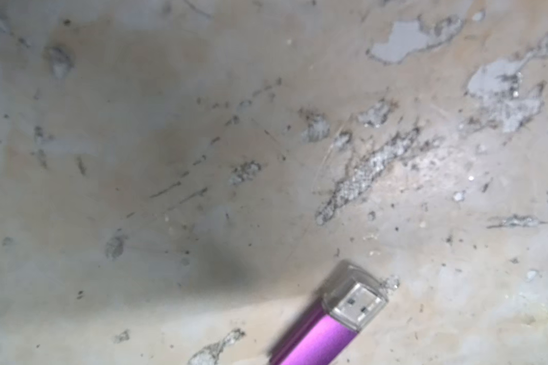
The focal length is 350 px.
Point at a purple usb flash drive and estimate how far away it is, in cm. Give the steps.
Pixel: (350, 302)
Opposite edges: (305, 311), (346, 345)
Apparent size = √((346 - 305)² + (345 - 311)²) = 53 px
Physical size ≈ 1.8 cm
Depth = focal length · physical size / apparent size = 350 · 1.8 / 53 = 11.9 cm
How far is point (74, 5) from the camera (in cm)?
8.3
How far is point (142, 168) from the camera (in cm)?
9.9
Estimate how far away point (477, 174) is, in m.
0.107
